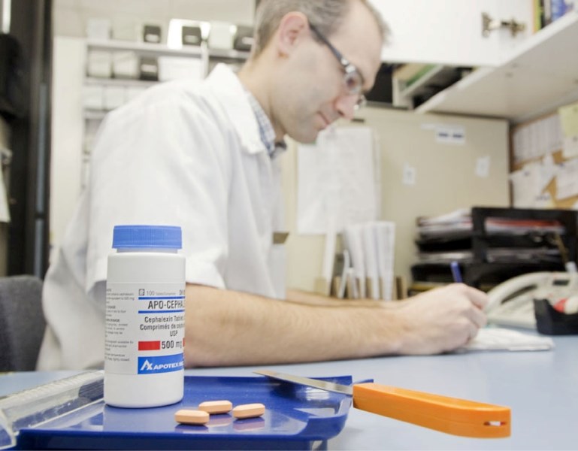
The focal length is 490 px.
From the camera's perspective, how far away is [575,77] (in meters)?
1.22

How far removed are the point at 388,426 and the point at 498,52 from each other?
3.80 ft

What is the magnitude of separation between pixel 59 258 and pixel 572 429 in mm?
750

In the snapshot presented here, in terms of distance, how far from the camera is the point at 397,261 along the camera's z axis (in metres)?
1.48

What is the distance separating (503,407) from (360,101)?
0.99 m

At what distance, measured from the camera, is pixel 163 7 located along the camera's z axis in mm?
3717

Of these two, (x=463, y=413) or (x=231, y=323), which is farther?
(x=231, y=323)

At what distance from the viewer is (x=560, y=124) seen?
1375 mm

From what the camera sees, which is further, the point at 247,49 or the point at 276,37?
the point at 247,49

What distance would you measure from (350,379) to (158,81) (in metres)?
2.75

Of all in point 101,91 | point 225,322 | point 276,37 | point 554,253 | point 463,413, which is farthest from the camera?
point 101,91

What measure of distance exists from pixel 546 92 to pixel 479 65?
9.7 inches

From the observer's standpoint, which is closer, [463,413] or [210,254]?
[463,413]

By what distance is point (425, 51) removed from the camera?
1263mm

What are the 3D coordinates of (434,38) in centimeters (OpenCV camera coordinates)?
(38, -48, 126)

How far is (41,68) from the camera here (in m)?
1.51

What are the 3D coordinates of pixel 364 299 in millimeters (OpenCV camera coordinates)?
(186, 181, 1191)

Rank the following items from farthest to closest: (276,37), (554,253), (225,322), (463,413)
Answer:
(554,253), (276,37), (225,322), (463,413)

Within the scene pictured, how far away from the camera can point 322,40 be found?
3.28 ft

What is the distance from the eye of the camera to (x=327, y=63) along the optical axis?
1002mm

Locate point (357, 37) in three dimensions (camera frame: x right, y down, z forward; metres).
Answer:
(0.14, -0.40, 1.03)

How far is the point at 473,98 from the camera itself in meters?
1.43

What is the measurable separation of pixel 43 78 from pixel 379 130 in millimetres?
1062
